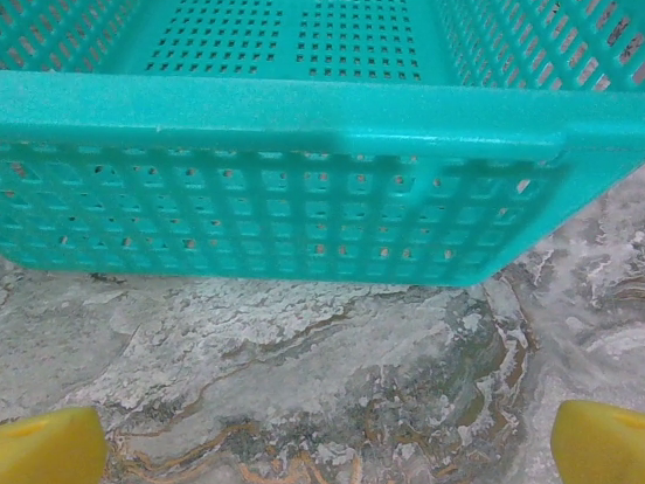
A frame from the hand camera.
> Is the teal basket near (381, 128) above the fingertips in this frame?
Yes.
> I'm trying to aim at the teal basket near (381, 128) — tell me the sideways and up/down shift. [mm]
Right: 9 millimetres, up: 58 millimetres.
